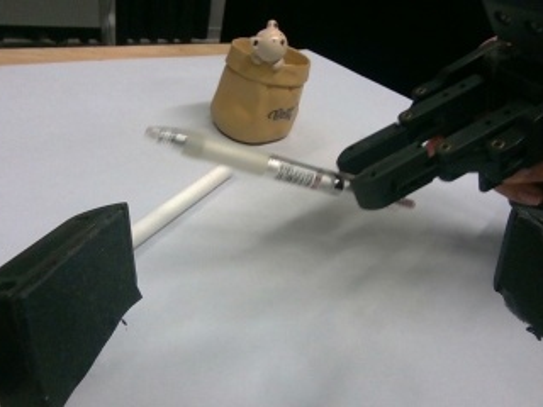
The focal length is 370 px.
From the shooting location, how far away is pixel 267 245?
246 millimetres

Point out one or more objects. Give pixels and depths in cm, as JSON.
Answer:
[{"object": "tan pot", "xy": [260, 80], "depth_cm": 31.2}, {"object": "pen", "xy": [248, 161], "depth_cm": 16.9}]

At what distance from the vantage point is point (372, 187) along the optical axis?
181 mm

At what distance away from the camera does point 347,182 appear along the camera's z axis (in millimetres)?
190

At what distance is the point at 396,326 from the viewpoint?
0.216 metres

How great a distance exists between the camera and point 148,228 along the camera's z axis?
22.1 centimetres

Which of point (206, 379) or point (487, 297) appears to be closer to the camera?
point (206, 379)

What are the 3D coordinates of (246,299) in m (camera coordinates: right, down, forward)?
(-0.014, 0.054, 0.207)

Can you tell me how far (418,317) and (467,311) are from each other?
0.042 metres

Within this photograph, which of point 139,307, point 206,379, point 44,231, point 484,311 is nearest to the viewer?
point 206,379

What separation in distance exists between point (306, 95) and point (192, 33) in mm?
2325

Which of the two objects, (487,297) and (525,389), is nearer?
(525,389)

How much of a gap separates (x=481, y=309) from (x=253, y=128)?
230 mm

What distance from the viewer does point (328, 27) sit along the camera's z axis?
1.285 metres

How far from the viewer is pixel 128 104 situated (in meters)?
0.356

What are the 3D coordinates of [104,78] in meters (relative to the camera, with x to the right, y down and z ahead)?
(-0.175, -0.130, 0.387)

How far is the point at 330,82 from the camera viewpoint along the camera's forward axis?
0.571 m

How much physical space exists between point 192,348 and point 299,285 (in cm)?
7.5
